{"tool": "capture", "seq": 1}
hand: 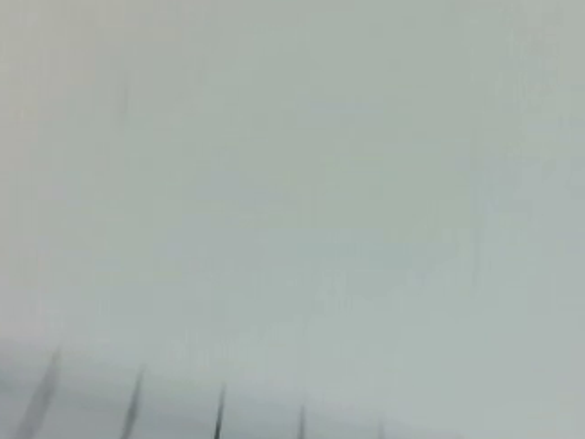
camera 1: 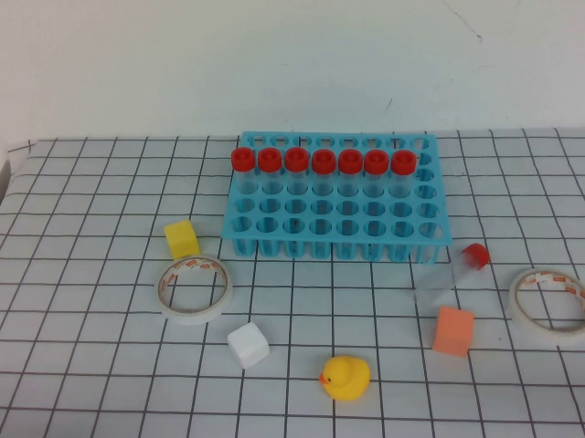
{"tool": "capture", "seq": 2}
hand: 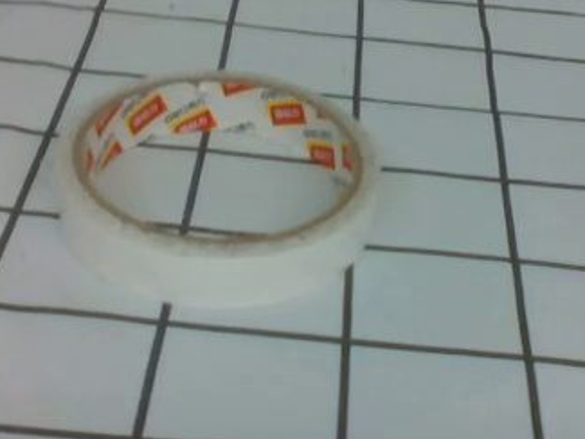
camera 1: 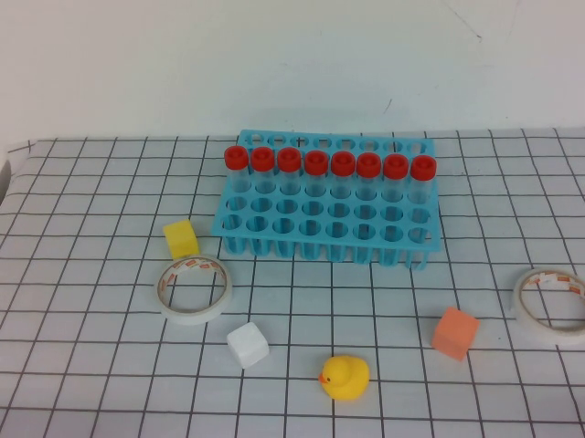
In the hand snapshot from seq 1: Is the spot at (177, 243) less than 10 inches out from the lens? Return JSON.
{"value": false}
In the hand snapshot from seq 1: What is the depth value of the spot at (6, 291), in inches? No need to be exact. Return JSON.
{"value_in": 25}
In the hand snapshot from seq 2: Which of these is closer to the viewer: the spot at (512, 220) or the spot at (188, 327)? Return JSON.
{"value": "spot at (188, 327)"}
